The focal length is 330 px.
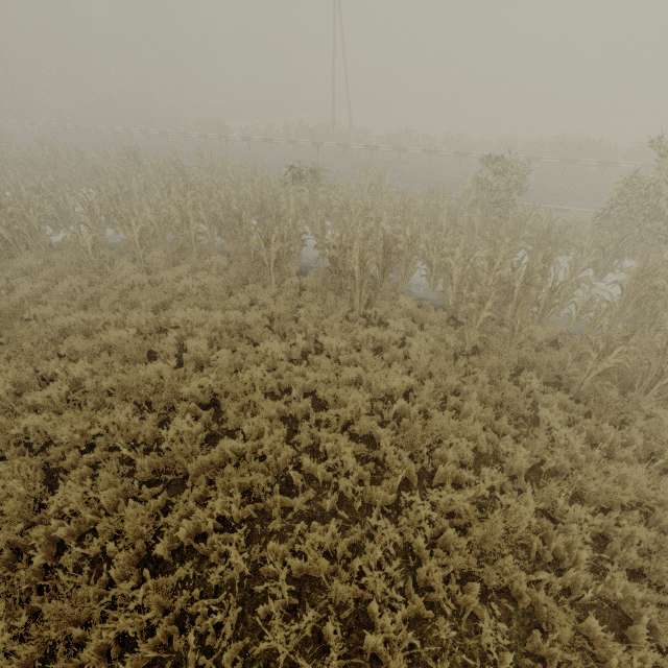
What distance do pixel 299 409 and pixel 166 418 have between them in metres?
2.37

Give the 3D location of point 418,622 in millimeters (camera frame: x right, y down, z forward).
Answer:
(938, 3222, 3729)

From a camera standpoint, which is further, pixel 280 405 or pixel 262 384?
pixel 262 384

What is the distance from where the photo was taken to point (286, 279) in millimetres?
9484

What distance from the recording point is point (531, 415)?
19.8 feet

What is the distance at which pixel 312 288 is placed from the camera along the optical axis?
932cm

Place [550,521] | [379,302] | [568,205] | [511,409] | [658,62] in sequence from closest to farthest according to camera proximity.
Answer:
1. [550,521]
2. [511,409]
3. [379,302]
4. [568,205]
5. [658,62]

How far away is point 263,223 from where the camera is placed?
39.5 feet

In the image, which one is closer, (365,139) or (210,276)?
(210,276)

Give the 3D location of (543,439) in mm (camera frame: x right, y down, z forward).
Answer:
(3238, 1639, 5168)

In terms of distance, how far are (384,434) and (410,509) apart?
1.10 meters

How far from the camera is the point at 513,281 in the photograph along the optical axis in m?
7.66

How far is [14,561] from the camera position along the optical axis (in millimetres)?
4102

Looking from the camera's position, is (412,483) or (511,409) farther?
(511,409)

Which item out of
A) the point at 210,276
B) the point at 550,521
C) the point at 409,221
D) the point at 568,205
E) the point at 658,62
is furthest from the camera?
the point at 658,62

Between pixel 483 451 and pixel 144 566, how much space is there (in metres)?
5.00

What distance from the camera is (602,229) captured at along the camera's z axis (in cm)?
1114
